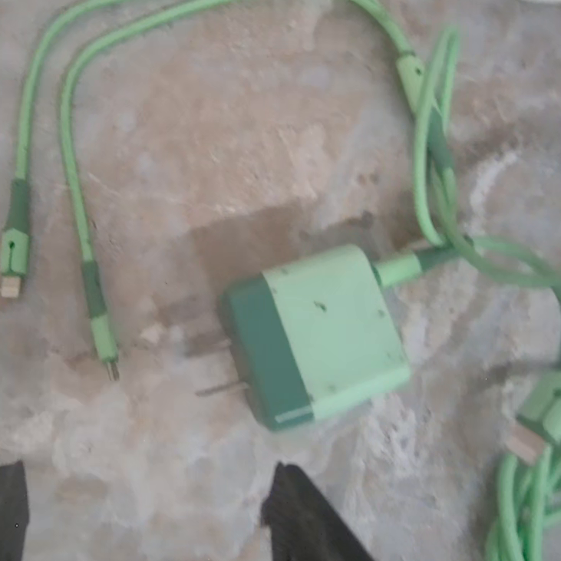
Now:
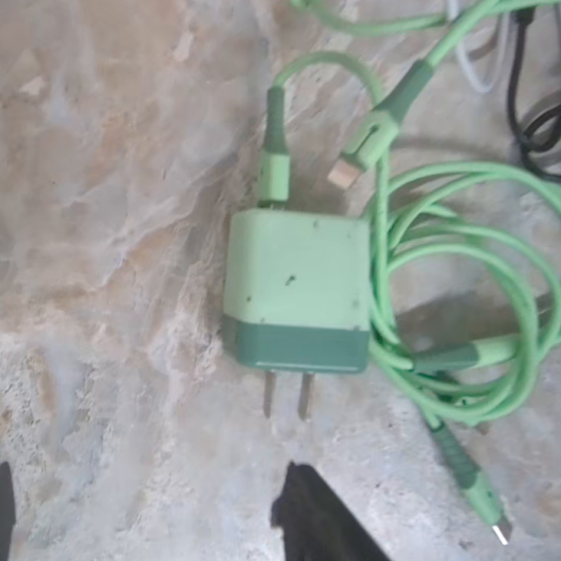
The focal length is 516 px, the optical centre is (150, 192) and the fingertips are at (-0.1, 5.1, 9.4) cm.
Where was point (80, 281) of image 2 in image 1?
[208, 551]
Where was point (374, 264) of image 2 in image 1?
[525, 519]
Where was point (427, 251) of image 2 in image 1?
out of view
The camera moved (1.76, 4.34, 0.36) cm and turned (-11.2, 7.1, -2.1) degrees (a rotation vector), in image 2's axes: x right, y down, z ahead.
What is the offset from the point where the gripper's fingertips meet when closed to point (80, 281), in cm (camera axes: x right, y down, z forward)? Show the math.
Match in image 1: (208, 551)
Lens distortion: small, but non-square pixels can throw off triangulation
Depth: about 17.5 cm
Right of the camera: about -2.4 cm
Down from the camera: about 2.8 cm
Offset = (right, down, depth) - fingertips = (-2.4, 2.8, 17.5) - (-0.1, 5.1, 9.4) = (-2.3, -2.3, 8.1) cm
Would the fingertips close on that exact spot? no
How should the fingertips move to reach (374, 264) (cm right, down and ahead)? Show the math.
Match in image 1: (525, 519)
Lens distortion: small, but non-square pixels can throw off triangulation
Depth: about 17.4 cm
Right of the camera = (x - centre x) * depth / focal length = (374 - 150) * 17.4 / 516 = 7.6 cm
Down from the camera = (y - centre y) * depth / focal length = (264 - 192) * 17.4 / 516 = 2.4 cm
Offset = (right, down, depth) - fingertips = (7.6, 2.4, 17.4) - (-0.1, 5.1, 9.4) = (7.7, -2.7, 8.0) cm
Would the fingertips close on that exact spot? no
